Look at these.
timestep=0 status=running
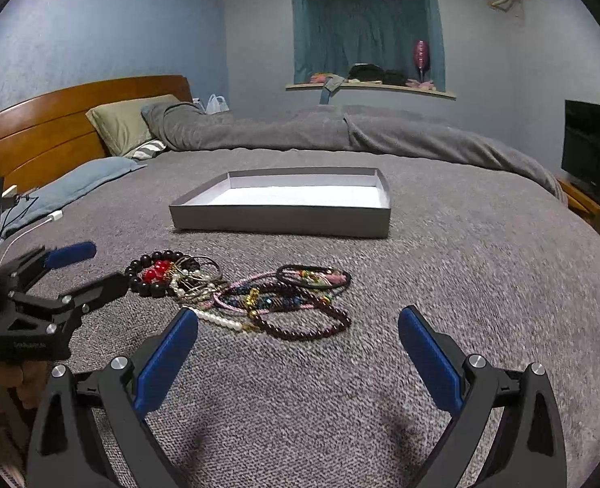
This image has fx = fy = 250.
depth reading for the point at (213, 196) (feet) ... 1.4
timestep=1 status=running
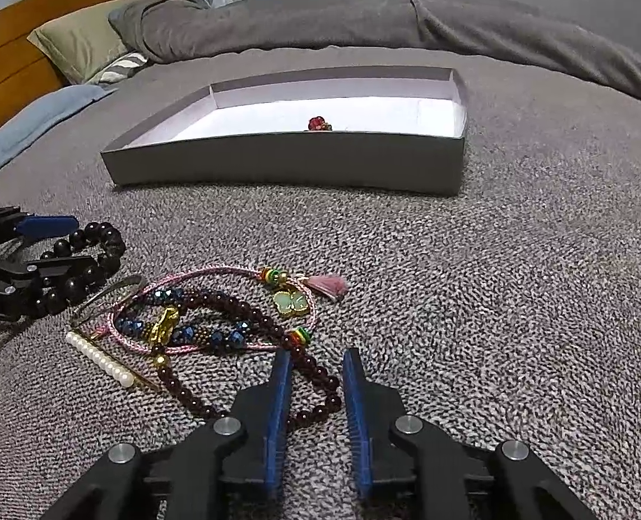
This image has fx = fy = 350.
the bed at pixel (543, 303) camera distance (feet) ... 0.4
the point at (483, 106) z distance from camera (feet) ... 1.0
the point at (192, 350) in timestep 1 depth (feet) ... 0.4
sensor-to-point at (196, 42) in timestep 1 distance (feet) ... 2.8
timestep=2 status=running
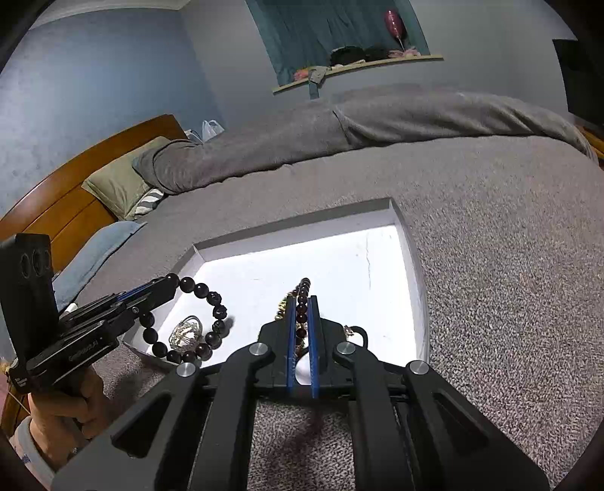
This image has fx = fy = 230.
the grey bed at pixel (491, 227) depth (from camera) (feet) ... 0.6
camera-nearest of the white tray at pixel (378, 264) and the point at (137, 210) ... white tray at pixel (378, 264)
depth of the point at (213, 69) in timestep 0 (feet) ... 6.3
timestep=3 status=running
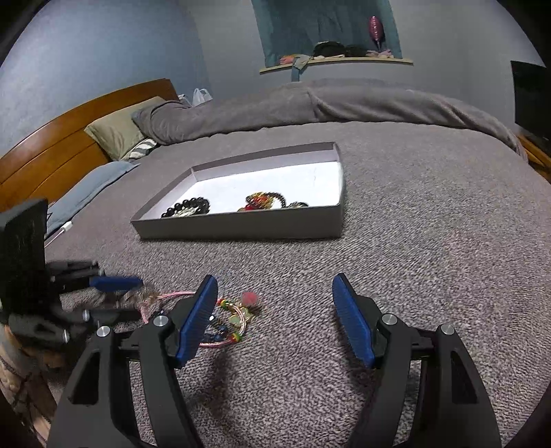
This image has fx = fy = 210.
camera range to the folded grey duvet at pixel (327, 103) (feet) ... 1.9
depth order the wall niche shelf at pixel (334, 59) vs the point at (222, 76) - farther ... point at (222, 76)
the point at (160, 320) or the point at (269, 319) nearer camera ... point at (160, 320)
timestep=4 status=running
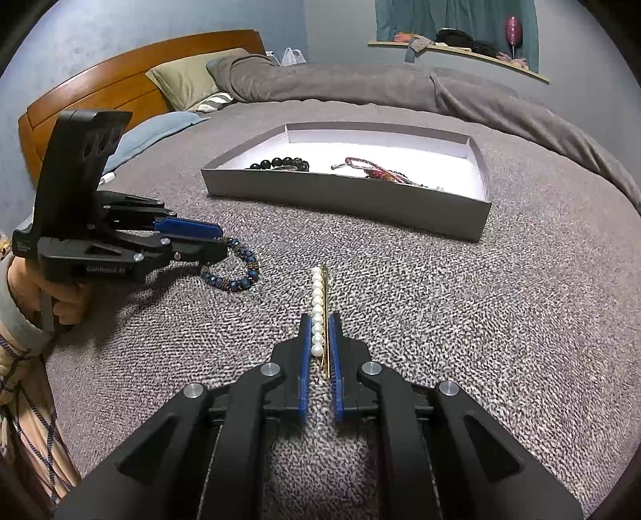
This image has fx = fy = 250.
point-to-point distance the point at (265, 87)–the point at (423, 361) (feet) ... 3.7
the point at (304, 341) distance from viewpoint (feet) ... 0.3
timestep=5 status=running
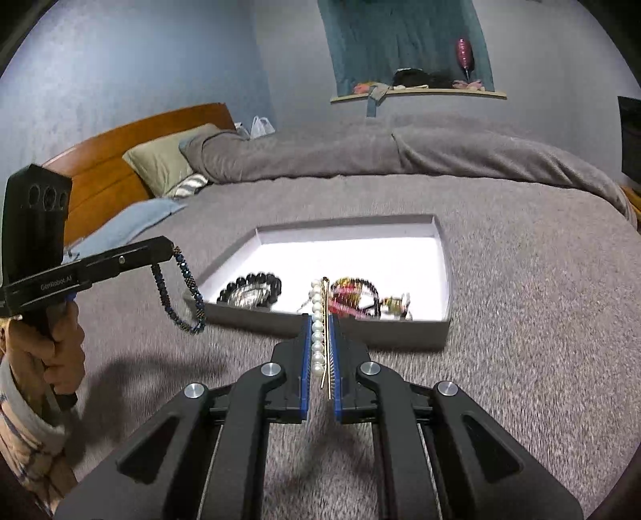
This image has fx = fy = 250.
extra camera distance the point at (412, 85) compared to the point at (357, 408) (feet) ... 5.1
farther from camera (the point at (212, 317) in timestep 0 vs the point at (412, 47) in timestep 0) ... point at (412, 47) in timestep 0
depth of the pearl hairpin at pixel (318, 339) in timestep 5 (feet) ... 0.4
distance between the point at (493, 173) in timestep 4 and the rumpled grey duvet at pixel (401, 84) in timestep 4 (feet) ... 1.7
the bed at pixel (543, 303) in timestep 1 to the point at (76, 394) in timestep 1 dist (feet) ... 0.7
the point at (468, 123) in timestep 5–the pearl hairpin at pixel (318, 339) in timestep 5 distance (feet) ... 4.1
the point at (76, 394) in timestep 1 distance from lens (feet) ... 0.4
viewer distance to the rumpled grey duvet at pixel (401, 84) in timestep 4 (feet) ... 1.8
